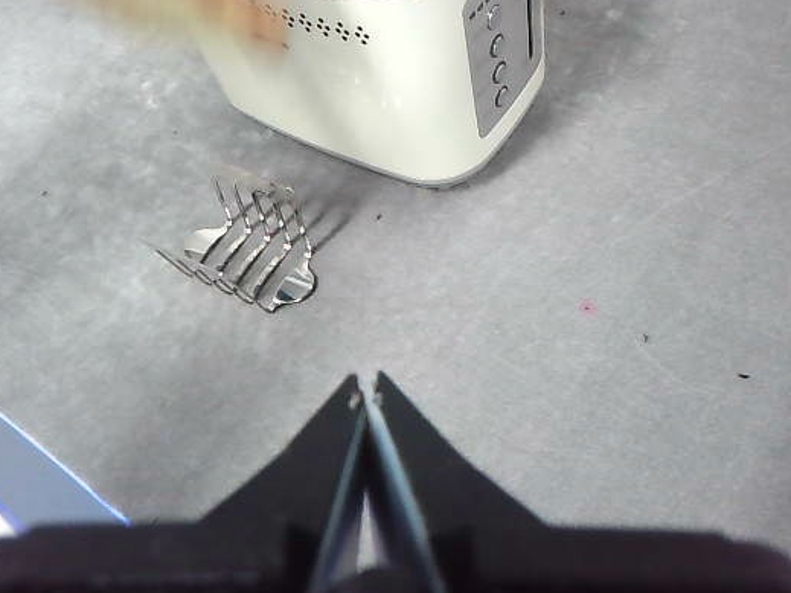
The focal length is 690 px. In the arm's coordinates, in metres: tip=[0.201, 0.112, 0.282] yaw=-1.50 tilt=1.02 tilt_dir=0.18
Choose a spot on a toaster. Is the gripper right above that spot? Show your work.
Toaster: at (386, 48)
Going straight down, the gripper lands: below the picture
Gap right in the picture: about -0.012 m
Gap up in the picture: about 0.266 m
Picture right, in the arm's axes = (cos(yaw), sin(yaw)) = (cos(-1.50), sin(-1.50)) = (0.071, -0.997)
Picture up, in the arm's axes = (-sin(yaw), cos(yaw)) = (0.997, 0.071)
Move = gap right * picture right + gap up * picture up = -0.012 * (0.071, -0.997) + 0.266 * (0.997, 0.071) = (0.264, 0.031) m
New position = tip + move = (0.201, 0.112) + (0.264, 0.031) = (0.465, 0.143) m
Length of the move = sqrt(0.264^2 + 0.031^2) = 0.266 m
Lined up (within 0.02 m)? 0.266 >= 0.02, so no
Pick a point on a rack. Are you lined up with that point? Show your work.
Rack: at (250, 253)
Going straight down, the gripper lands: below the picture
Gap right in the picture: about -0.134 m
Gap up in the picture: about 0.253 m
Picture right, in the arm's axes = (cos(yaw), sin(yaw)) = (cos(-1.50), sin(-1.50)) = (0.071, -0.997)
Picture up, in the arm's axes = (-sin(yaw), cos(yaw)) = (0.997, 0.071)
Move = gap right * picture right + gap up * picture up = -0.134 * (0.071, -0.997) + 0.253 * (0.997, 0.071) = (0.243, 0.152) m
New position = tip + move = (0.201, 0.112) + (0.243, 0.152) = (0.444, 0.264) m
Length of the move = sqrt(0.243^2 + 0.152^2) = 0.287 m
Lined up (within 0.02 m)? 0.287 >= 0.02, so no
